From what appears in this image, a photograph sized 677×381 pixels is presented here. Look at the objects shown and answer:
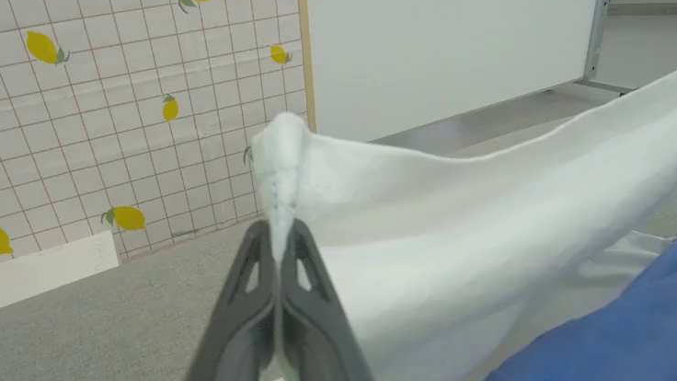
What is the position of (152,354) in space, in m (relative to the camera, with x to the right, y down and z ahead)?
(-0.129, 0.114, 0.294)

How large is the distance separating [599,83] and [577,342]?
1.652 metres

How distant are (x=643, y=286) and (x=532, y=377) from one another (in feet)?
0.355

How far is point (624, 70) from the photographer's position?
1979 millimetres

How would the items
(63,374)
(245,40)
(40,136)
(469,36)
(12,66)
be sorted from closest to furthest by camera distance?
(63,374) → (12,66) → (40,136) → (245,40) → (469,36)

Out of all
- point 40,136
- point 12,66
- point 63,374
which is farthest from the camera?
point 40,136

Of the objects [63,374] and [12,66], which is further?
[12,66]

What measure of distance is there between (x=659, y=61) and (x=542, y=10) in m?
0.892

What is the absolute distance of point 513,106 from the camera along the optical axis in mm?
1743

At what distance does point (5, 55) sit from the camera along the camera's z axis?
2.104 feet

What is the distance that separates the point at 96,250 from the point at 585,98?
5.507 ft

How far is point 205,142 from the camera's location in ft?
2.897

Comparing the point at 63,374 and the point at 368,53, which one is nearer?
the point at 63,374

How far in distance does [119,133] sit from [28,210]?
21.8cm

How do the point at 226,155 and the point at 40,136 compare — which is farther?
the point at 226,155

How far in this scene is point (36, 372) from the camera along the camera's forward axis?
0.282m

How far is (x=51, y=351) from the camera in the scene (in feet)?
0.981

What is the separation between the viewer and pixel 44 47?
2.192 ft

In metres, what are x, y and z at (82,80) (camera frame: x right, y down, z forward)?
(-0.436, -0.190, 0.718)

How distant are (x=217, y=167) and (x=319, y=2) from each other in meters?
0.467

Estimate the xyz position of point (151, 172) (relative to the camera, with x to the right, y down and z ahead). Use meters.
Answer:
(-0.367, -0.036, 0.847)

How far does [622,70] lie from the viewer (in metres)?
1.981

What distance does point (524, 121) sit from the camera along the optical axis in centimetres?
161.7
